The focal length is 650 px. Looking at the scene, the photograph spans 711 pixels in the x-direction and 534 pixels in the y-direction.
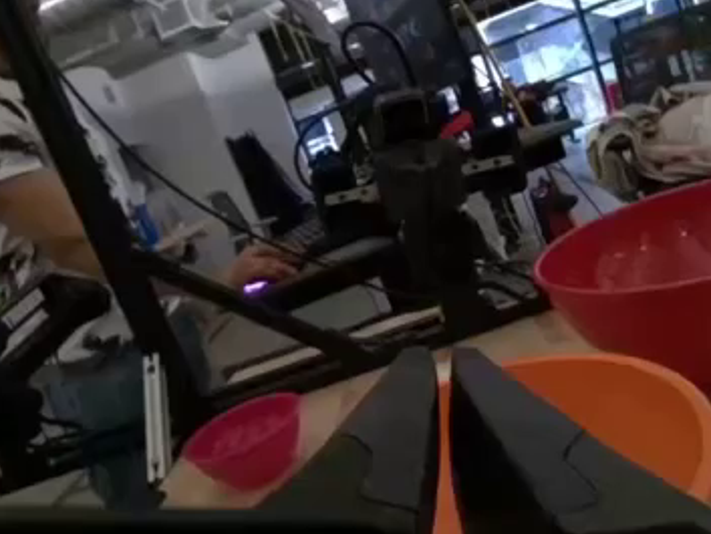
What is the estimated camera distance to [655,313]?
0.399 meters

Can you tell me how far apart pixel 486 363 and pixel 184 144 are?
4976 mm

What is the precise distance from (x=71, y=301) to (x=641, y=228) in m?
0.688

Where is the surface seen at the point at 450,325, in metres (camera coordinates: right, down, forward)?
(0.111, 0.068, 0.761)

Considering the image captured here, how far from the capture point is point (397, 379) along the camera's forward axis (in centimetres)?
9.1

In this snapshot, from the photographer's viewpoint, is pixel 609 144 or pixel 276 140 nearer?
pixel 609 144

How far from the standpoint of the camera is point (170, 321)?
789mm

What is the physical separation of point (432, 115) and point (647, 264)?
23.6cm

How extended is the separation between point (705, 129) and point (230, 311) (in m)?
1.974

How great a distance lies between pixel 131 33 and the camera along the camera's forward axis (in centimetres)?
433.9

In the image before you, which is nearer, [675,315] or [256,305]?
[675,315]

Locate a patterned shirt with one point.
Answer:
[1,138]

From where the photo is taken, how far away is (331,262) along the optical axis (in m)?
1.131

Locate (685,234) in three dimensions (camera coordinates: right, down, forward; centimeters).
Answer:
(28.6, -2.8, 55.3)

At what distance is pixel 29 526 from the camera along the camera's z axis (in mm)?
35

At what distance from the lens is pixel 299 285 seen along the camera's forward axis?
1.098m

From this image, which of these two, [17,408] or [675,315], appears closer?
[675,315]

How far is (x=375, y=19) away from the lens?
4.514ft
